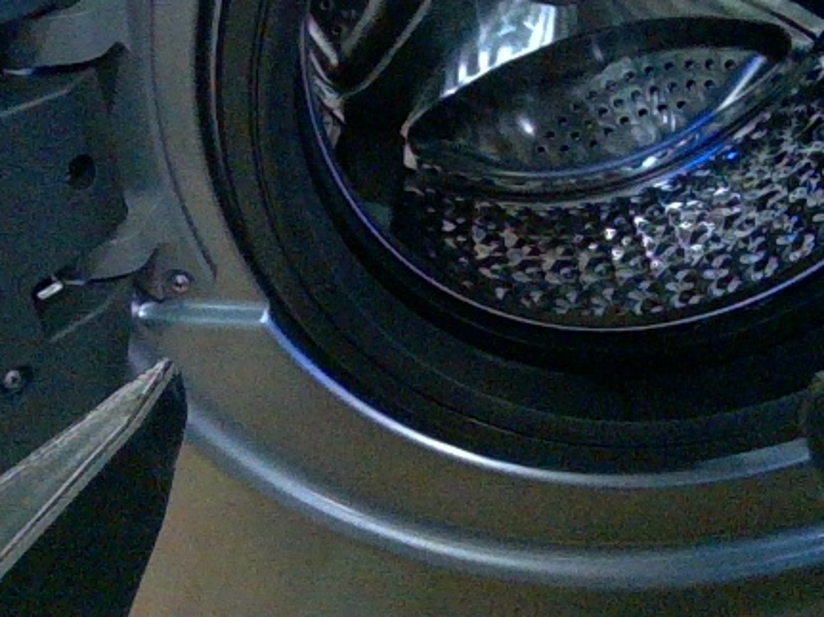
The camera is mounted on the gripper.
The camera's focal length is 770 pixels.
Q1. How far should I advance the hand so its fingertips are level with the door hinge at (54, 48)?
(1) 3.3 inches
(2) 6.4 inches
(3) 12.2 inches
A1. (2) 6.4 inches

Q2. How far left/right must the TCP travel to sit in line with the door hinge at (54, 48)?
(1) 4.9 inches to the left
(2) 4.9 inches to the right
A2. (1) 4.9 inches to the left

